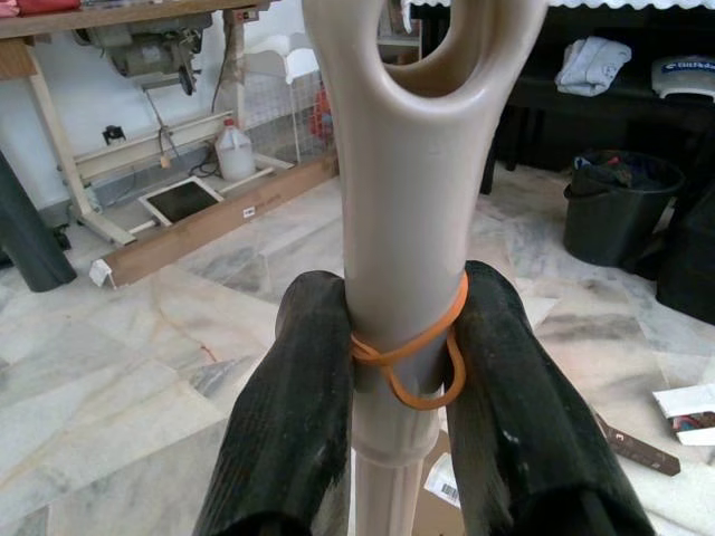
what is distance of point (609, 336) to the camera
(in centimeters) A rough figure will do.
114cm
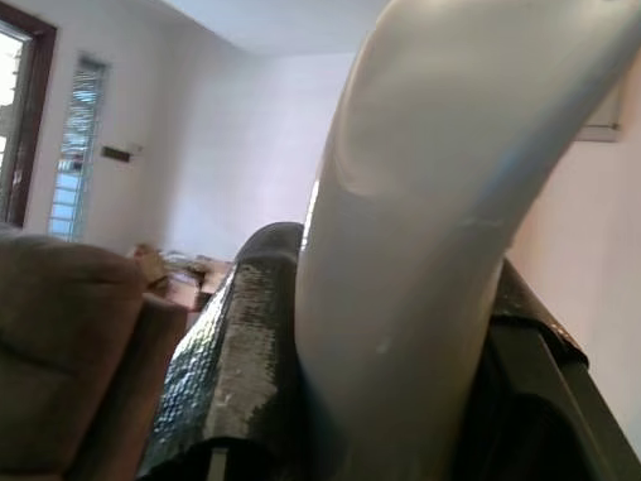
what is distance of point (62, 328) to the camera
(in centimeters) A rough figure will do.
92cm
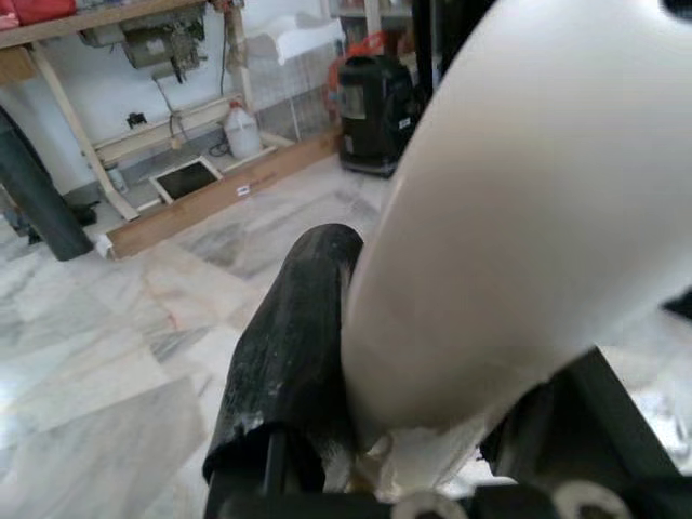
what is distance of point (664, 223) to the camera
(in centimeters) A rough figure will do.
7cm
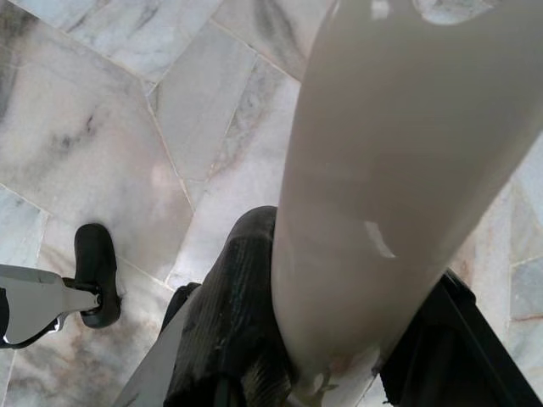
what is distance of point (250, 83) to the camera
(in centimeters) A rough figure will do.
65cm
